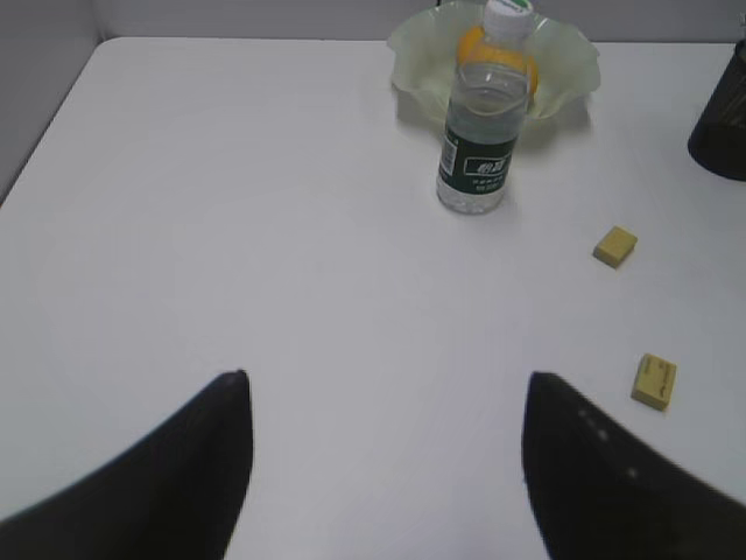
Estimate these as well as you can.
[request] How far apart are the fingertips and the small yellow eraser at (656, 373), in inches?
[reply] about 12.9 inches
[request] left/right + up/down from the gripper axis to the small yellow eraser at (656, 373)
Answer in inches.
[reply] right: 7.3 inches, then down: 5.4 inches
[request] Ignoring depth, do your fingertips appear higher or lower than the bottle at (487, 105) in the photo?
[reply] lower
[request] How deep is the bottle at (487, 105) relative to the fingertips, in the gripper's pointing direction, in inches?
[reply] about 13.2 inches
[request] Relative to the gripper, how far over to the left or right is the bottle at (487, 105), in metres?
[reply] right: 0.080 metres
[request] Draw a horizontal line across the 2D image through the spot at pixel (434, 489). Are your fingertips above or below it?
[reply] above
